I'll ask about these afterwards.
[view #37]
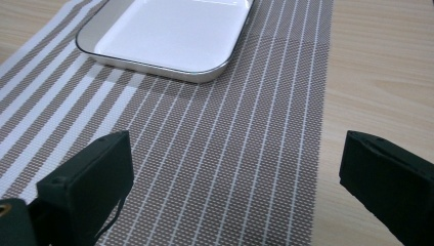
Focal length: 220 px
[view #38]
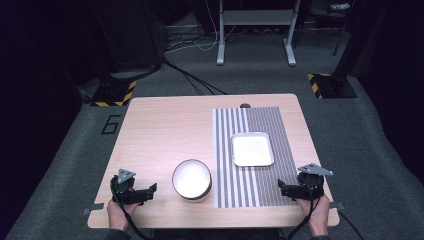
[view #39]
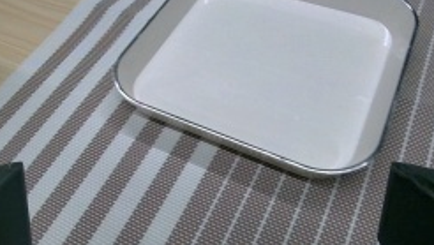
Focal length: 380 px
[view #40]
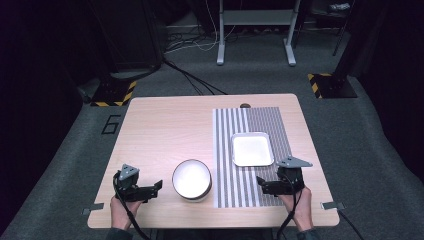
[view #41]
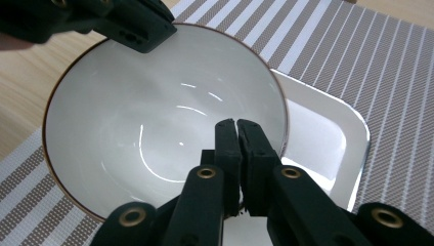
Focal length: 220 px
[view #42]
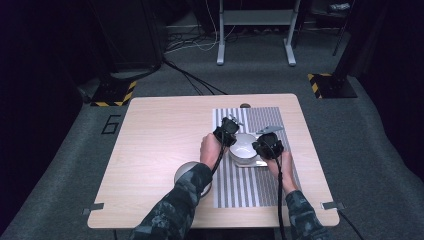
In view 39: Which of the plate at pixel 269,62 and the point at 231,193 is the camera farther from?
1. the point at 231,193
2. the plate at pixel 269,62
2
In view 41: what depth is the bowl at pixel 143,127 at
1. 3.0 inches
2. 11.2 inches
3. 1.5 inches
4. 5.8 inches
4
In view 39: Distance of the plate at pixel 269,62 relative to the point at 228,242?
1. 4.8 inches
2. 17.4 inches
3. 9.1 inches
1
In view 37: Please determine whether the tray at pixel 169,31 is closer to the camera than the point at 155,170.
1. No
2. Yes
1
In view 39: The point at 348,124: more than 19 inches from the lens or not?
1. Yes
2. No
2
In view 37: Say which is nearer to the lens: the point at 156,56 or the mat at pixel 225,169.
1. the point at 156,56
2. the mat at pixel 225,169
2
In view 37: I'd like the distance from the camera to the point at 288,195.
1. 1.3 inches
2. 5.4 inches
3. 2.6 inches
2
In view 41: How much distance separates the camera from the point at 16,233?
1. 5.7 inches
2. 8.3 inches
1
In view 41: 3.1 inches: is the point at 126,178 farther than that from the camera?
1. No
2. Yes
2
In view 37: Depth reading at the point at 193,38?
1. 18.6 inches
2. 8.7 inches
2
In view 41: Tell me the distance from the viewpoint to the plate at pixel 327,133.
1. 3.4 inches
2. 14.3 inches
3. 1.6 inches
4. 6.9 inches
4
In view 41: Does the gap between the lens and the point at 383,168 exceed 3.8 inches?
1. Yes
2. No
1
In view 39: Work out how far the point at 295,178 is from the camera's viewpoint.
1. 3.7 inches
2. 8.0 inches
2
